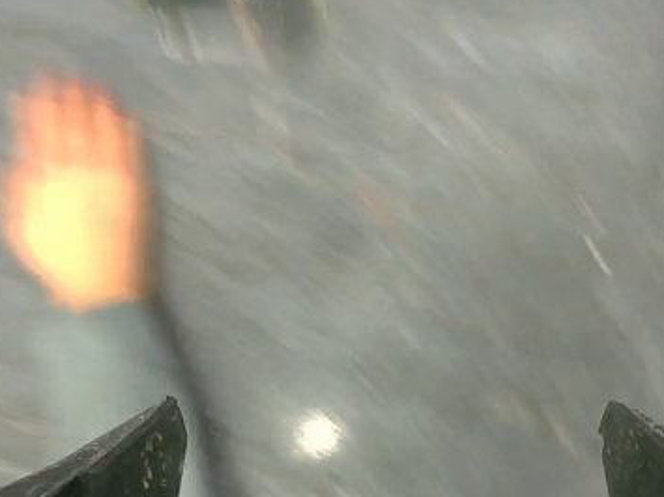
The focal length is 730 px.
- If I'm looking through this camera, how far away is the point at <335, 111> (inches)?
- I'd say 19.7 inches.
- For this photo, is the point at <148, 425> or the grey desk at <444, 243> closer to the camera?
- Looks like the point at <148, 425>.
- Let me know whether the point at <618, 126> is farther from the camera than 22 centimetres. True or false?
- True
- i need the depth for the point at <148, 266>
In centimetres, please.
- That's 46.9 centimetres.
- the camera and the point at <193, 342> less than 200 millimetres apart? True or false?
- False
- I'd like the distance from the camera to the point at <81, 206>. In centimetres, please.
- The camera is 46.8 centimetres from the point at <81, 206>.
